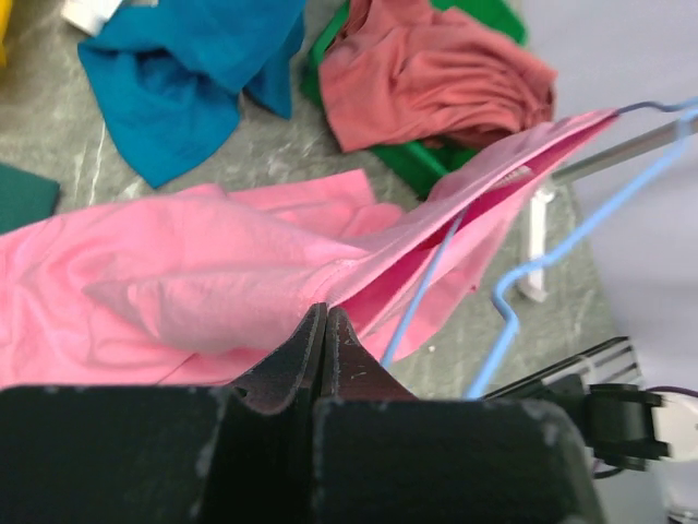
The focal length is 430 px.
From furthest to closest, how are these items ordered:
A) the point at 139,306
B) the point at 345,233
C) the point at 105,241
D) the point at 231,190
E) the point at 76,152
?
the point at 345,233
the point at 231,190
the point at 76,152
the point at 105,241
the point at 139,306

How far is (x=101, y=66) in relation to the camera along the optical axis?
1.123 ft

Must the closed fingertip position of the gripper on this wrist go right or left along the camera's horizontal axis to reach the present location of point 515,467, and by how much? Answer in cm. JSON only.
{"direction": "right", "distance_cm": 1.8}

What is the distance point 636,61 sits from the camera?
2.232ft

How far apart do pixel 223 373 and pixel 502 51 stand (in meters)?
0.408

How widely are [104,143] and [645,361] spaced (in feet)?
2.775

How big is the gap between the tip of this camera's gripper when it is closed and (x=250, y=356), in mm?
171

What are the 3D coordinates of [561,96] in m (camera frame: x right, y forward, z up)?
(0.395, 0.782, 0.311)

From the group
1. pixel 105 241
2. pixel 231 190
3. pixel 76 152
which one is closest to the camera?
pixel 105 241

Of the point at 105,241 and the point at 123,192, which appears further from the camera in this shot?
the point at 123,192

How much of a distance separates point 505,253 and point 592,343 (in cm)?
23.4

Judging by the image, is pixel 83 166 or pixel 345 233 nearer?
pixel 83 166

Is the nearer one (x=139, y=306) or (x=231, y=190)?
(x=139, y=306)

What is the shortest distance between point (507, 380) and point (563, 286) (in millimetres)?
211

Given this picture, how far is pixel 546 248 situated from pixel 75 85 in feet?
2.076

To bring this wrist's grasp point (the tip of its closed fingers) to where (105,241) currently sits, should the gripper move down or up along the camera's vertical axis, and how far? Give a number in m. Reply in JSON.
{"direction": "up", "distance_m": 0.034}

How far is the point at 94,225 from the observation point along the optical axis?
0.301 metres

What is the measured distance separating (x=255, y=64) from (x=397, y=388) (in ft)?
0.673

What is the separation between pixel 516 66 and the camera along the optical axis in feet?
1.433

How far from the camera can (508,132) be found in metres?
0.466

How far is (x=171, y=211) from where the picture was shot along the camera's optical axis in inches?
12.23

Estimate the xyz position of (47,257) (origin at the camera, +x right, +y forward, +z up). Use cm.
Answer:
(-20.4, 28.7, 0.5)

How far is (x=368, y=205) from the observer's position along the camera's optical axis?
45.5cm

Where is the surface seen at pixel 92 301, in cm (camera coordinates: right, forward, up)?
(-17.8, 29.5, -2.6)

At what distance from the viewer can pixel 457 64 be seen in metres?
0.444

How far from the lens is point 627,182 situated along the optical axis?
0.709 m

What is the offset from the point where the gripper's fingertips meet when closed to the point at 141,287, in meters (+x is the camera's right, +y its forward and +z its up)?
(-0.128, 0.126, 0.003)
